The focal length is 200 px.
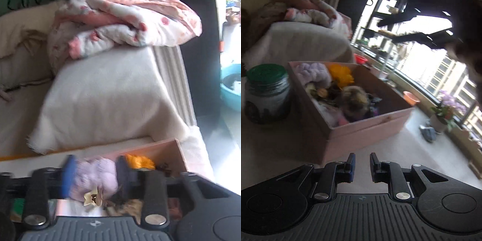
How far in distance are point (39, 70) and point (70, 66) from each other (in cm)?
55.8

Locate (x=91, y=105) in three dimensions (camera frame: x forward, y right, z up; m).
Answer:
(0.374, -0.054, 0.028)

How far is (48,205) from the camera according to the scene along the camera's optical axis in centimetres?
6.3

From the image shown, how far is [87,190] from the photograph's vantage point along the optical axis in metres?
0.30

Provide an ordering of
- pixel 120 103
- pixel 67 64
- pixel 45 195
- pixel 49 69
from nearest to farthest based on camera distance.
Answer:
pixel 45 195 < pixel 120 103 < pixel 67 64 < pixel 49 69

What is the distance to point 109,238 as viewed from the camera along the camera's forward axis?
5.1 cm

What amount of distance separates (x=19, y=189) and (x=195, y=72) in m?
0.95

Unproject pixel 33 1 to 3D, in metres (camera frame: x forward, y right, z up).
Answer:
(0.734, -0.372, 0.533)

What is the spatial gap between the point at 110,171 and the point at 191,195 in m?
0.26

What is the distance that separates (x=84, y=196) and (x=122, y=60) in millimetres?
280

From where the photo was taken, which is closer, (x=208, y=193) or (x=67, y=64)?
(x=208, y=193)

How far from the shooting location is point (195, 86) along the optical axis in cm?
94.6

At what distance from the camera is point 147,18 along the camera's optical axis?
429 mm

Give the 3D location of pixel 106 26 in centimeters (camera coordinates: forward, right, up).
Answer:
(45.9, -3.0, 23.0)

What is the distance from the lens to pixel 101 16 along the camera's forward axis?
46.5 centimetres

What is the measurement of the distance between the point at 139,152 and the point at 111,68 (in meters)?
0.18

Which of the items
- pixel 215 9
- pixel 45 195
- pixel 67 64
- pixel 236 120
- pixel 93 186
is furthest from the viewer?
pixel 236 120

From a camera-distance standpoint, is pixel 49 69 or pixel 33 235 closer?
pixel 33 235

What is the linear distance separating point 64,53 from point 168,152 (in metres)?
0.43

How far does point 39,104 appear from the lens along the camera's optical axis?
77.0 centimetres

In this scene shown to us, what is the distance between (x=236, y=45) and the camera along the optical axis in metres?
1.73

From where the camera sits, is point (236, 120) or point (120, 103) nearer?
point (120, 103)

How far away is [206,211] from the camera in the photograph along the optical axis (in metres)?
0.06
